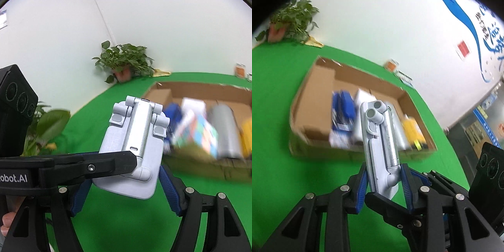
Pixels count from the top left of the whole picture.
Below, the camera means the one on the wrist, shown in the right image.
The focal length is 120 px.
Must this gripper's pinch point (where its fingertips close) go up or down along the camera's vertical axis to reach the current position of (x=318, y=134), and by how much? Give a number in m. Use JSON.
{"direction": "up", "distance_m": 0.028}

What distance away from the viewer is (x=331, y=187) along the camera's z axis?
21.3 cm

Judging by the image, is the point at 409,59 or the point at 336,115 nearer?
the point at 336,115

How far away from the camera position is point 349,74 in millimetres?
444

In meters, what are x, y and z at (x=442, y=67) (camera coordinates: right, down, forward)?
(0.706, -0.673, 1.078)

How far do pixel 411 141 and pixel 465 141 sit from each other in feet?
7.959

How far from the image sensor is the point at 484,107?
1657mm

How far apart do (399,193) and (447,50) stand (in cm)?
132.9

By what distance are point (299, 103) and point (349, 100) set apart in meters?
0.119

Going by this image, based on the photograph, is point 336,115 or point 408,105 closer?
point 336,115

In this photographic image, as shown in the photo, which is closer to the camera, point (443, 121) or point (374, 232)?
point (374, 232)

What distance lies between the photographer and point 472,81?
4.241 feet

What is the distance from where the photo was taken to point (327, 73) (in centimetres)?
33.6

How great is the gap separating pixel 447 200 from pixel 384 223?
0.759 ft

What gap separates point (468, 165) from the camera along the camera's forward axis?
1.834 m

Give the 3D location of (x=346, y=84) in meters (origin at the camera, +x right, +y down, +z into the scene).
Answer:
(-0.133, -0.174, 0.463)

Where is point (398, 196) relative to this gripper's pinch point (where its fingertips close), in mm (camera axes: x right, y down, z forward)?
(47, 150, 155)

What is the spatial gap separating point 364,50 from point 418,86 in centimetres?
72.8

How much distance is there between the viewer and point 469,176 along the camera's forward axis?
5.726 ft

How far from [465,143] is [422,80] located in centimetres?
178.0

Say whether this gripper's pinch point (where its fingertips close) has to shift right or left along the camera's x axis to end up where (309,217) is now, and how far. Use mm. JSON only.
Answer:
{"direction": "left", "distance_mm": 50}

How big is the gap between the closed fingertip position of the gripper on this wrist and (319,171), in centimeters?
17.2

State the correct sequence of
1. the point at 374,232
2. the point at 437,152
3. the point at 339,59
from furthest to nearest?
1. the point at 339,59
2. the point at 437,152
3. the point at 374,232

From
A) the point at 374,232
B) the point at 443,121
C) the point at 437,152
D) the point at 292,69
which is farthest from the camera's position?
the point at 443,121

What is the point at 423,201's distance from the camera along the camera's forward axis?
0.067 metres

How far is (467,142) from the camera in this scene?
6.377ft

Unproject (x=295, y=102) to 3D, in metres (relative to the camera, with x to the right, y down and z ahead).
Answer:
(-0.174, -0.051, 0.202)
